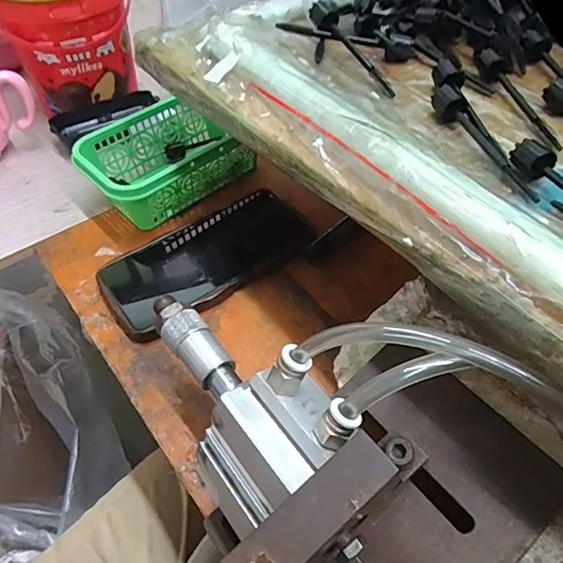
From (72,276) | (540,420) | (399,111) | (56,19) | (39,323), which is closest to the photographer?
(540,420)

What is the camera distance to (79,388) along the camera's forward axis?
588mm

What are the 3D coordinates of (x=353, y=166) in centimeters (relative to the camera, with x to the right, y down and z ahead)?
(3.5, -5.5, 22.3)

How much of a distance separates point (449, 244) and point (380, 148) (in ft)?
0.189

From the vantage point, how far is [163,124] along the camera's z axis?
0.436 meters

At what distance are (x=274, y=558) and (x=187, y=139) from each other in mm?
393

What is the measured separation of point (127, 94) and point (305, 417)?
1.429 feet

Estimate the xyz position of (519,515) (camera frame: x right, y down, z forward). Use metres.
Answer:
(0.106, 0.105, 0.207)

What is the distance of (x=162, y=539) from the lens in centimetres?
40.4

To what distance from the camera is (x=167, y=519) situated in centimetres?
41.6

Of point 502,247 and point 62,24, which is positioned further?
point 62,24

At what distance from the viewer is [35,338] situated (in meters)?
0.624

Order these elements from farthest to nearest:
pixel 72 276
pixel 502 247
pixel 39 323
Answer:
pixel 39 323, pixel 72 276, pixel 502 247

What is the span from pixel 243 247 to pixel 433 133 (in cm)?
25.5

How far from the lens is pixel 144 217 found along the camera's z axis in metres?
0.388

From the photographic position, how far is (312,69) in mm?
281

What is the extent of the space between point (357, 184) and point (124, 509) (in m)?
0.360

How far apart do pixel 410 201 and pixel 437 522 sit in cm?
14.7

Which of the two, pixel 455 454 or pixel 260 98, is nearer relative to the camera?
pixel 455 454

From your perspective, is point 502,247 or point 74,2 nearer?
point 502,247

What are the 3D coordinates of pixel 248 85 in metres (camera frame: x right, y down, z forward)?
(-0.020, -0.117, 0.278)

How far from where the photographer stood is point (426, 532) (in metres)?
0.213

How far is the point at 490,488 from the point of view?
0.216 meters
